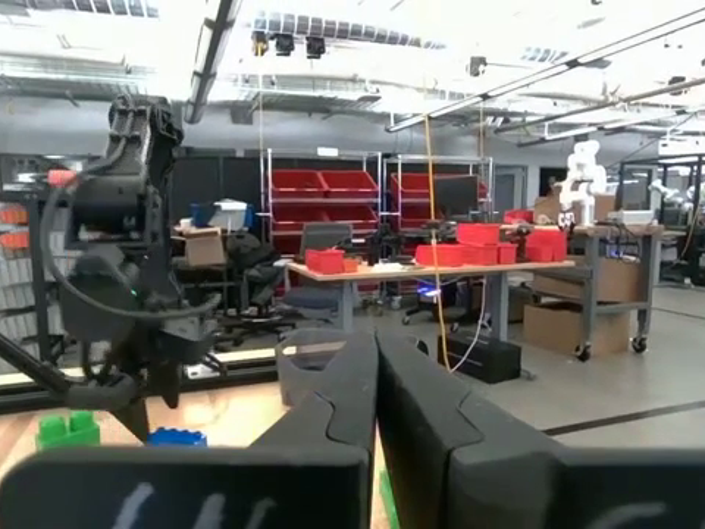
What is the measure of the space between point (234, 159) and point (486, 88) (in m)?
2.866

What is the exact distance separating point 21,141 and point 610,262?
17.591 ft

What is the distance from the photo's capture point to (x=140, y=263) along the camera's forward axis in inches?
16.89

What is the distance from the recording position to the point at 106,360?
1.449ft

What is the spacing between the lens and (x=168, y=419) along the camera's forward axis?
0.611 m

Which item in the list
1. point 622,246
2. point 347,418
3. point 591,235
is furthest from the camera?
point 622,246

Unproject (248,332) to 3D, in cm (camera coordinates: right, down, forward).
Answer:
(-77.0, 50.5, 348.0)

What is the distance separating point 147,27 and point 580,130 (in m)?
4.497

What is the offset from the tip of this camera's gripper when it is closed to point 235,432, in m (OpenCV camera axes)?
(-0.150, 0.190, 0.473)

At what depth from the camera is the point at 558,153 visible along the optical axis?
5.544 m

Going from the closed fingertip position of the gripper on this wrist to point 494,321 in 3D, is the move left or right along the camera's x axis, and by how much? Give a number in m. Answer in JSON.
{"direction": "right", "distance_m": 0.941}

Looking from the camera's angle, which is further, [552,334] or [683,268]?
[683,268]

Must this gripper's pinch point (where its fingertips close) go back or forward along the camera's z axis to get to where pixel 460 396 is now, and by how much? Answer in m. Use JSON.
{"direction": "back", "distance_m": 0.037}

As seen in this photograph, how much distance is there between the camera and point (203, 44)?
383.7cm

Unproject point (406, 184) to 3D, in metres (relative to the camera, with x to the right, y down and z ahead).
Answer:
(0.478, -0.726, 4.353)

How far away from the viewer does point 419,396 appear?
0.239 feet

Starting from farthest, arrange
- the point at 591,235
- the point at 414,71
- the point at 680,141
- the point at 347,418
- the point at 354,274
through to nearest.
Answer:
the point at 680,141 > the point at 414,71 > the point at 591,235 > the point at 354,274 > the point at 347,418

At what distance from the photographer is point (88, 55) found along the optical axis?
4.022 metres

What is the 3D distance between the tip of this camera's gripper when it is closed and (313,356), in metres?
0.689

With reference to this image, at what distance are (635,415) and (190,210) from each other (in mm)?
3236

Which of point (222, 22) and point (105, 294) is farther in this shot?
point (222, 22)

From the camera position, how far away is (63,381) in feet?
2.127

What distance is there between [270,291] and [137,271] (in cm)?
327.0

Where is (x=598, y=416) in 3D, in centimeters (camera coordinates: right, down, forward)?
(128.0, 79.4, 253.7)

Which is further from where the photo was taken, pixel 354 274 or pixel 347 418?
pixel 354 274

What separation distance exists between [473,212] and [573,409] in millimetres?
1834

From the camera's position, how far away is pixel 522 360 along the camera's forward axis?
339.5cm
